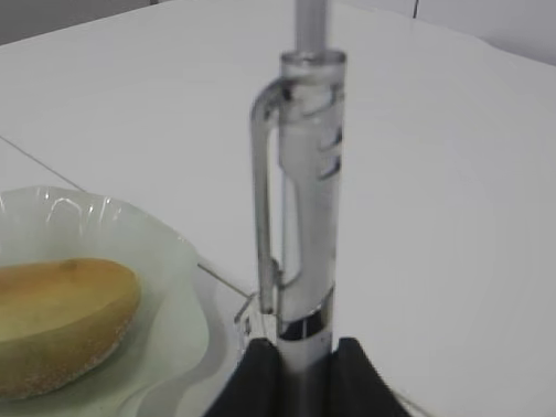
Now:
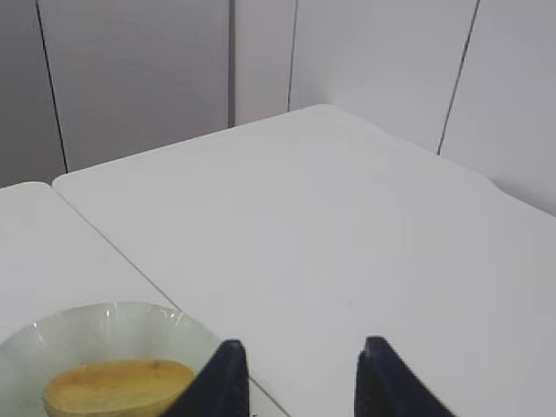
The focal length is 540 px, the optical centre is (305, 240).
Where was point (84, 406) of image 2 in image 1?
out of view
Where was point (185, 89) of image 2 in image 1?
out of view
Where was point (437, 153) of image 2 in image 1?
[413, 18]
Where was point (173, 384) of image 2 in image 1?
[103, 290]
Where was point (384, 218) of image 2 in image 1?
[362, 86]
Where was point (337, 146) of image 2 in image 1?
[287, 17]
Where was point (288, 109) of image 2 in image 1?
out of view
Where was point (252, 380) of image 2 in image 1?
[225, 284]
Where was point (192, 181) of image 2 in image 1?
[107, 62]
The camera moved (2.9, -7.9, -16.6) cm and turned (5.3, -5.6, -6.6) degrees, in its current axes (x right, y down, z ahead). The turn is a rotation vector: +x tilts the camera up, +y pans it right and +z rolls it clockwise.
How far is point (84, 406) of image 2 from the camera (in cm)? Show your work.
Same point in image 1: out of view, so can't triangulate
Depth by eye ≈ 43.1 cm
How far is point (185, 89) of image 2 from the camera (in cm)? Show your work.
Same point in image 1: out of view, so can't triangulate
Depth by eye ≈ 131.7 cm
